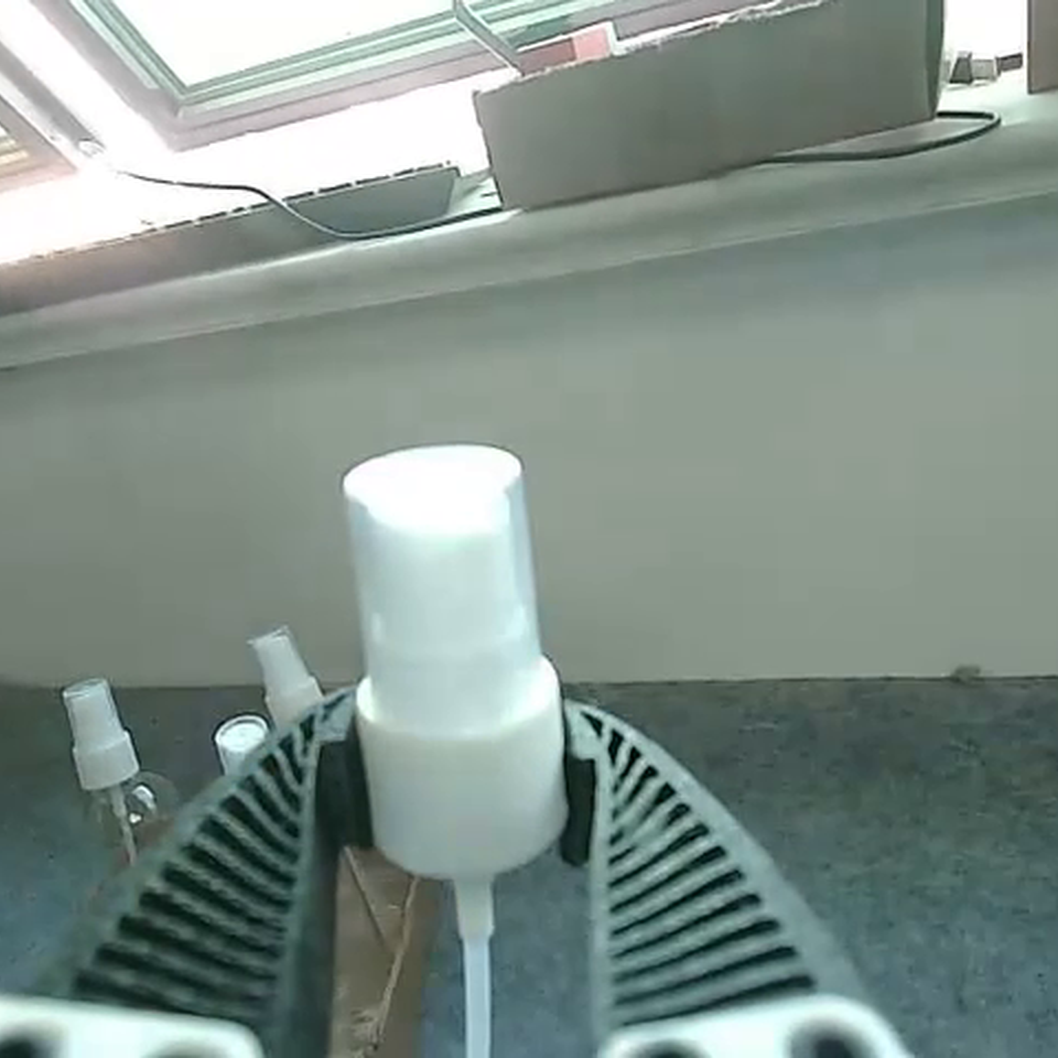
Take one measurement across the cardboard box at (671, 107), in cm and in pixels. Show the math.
Actual size ≈ 17.7 cm
Edges: (490, 155), (940, 37)
Apparent size = √((940 - 490)² + (155 - 37)²) = 465 px
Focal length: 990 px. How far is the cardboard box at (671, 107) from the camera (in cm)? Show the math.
Depth = focal length · actual size / apparent size = 990 · 17.7 / 465 = 37.7 cm
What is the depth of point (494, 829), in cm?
11.1
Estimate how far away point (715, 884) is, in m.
0.092
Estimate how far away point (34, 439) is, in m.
0.616
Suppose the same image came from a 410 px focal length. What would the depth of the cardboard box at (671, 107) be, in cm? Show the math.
Depth = focal length · actual size / apparent size = 410 · 17.7 / 465 = 15.6 cm
